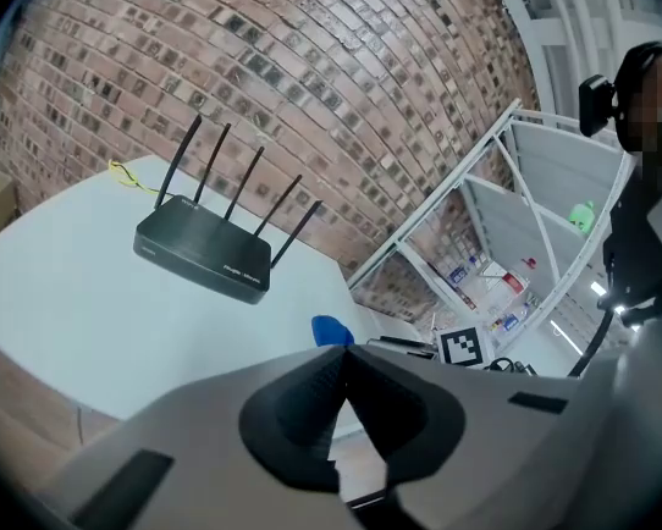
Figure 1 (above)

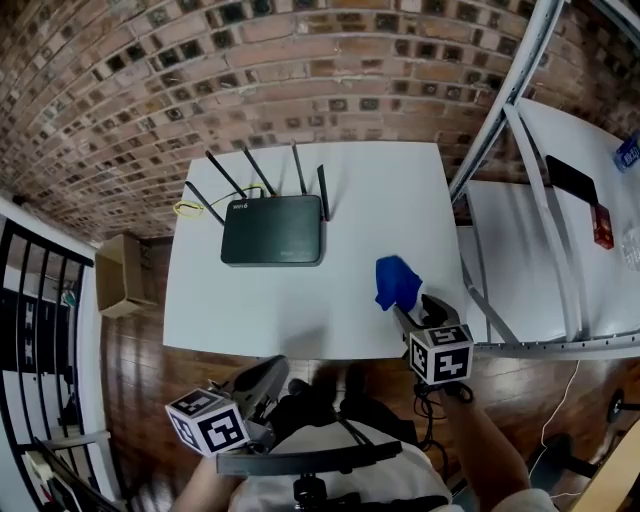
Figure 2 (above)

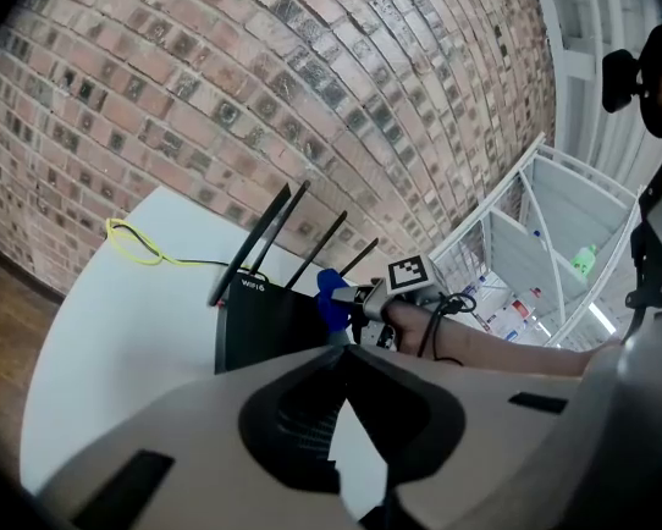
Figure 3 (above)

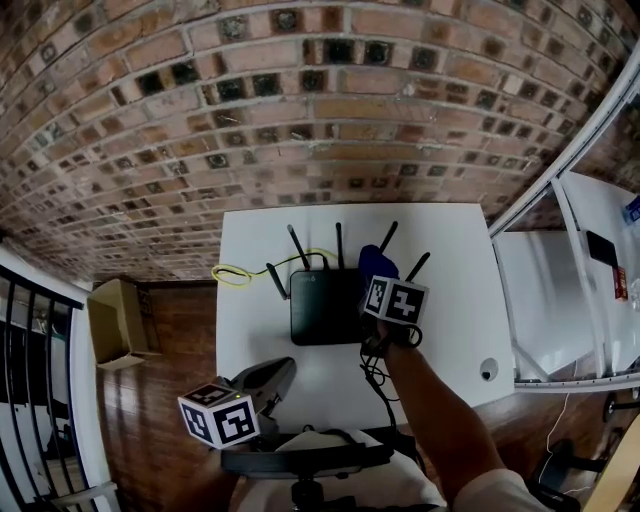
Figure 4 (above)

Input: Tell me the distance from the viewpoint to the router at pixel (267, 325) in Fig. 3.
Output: 269 millimetres
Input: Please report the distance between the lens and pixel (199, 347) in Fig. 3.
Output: 212 millimetres
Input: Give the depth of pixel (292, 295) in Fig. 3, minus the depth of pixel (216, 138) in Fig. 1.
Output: -85 millimetres
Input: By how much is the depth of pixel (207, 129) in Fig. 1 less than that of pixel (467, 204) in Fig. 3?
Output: 276 millimetres
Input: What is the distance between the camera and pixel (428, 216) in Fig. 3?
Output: 675 millimetres
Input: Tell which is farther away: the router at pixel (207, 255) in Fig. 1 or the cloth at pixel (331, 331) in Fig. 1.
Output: the cloth
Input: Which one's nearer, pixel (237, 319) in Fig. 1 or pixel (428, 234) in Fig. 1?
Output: pixel (237, 319) in Fig. 1
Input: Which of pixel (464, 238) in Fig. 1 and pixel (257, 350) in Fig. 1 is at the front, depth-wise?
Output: pixel (257, 350) in Fig. 1
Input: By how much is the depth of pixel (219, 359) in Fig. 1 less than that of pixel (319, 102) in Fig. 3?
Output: 87 millimetres
